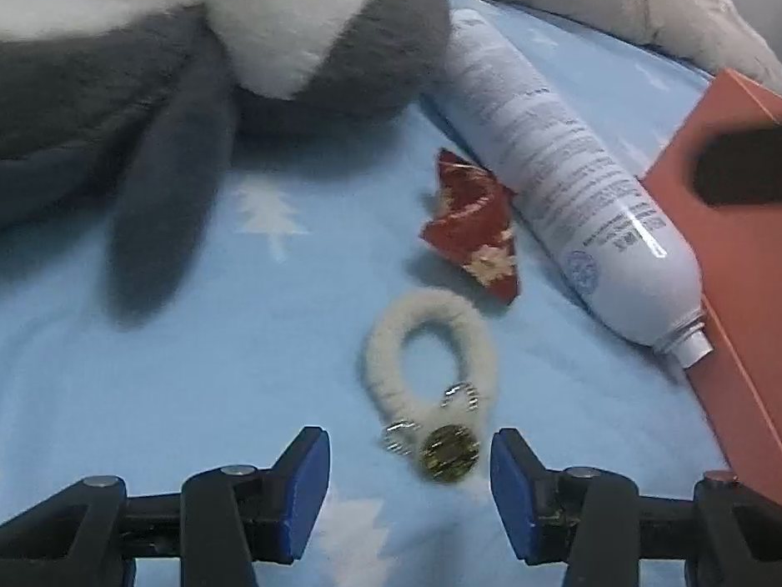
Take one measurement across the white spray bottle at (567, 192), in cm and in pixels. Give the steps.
Real span ≈ 5.3 cm
Opposite edges: (529, 224), (612, 156)
Span in pixels = √((612 − 529)² + (224 − 156)²) = 107 px
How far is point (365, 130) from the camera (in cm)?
30.8
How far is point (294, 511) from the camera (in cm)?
10.0
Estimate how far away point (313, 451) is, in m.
0.121
